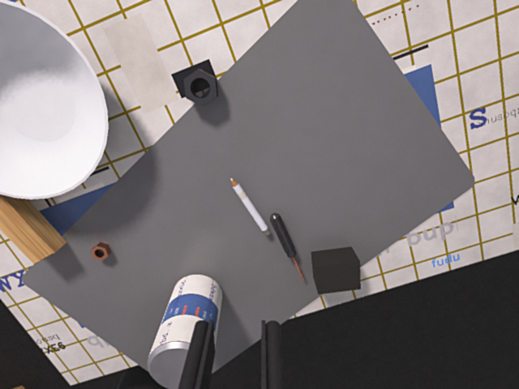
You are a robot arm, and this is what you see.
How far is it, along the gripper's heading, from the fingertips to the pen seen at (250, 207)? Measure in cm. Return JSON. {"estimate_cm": 23.5}
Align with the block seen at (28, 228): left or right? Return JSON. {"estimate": "left"}
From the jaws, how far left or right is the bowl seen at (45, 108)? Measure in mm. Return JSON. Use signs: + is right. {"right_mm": -223}
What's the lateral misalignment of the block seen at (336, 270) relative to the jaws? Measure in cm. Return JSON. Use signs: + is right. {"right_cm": 10.3}
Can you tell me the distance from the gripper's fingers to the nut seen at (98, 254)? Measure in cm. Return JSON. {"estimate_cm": 32.2}
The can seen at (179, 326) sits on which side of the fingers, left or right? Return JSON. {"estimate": "left"}
